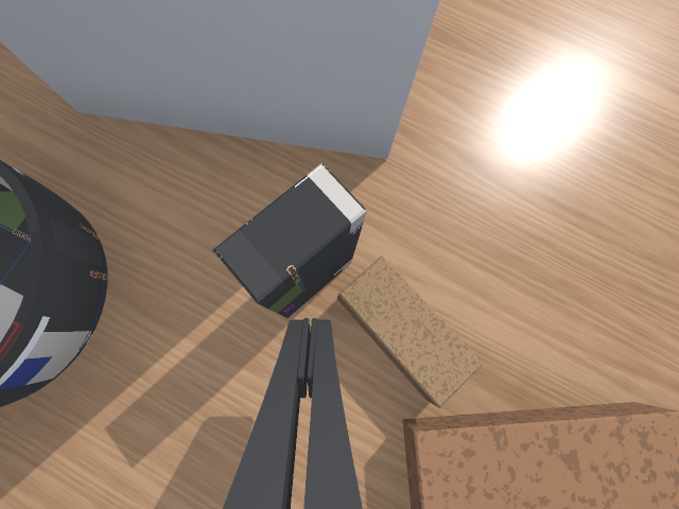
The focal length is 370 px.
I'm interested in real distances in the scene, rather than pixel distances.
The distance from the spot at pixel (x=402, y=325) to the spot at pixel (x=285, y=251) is 69 millimeters.
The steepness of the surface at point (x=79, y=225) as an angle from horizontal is 85 degrees.
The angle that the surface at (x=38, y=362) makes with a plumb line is 3 degrees.
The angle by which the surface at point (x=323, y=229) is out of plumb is 90 degrees.
